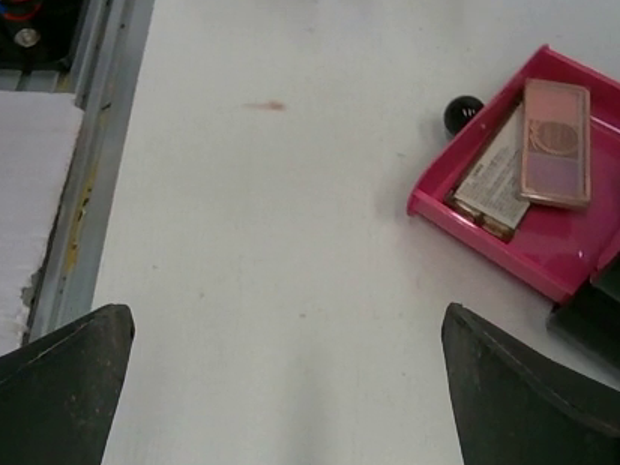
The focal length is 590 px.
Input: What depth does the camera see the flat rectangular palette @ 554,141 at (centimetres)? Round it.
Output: around 41 centimetres
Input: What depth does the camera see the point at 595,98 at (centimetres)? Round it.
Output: around 43 centimetres
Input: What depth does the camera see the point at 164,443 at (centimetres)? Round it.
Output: around 33 centimetres
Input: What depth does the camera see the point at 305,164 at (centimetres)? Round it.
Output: around 43 centimetres
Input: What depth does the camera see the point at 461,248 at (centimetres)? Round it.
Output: around 40 centimetres
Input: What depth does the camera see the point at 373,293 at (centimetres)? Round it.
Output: around 38 centimetres
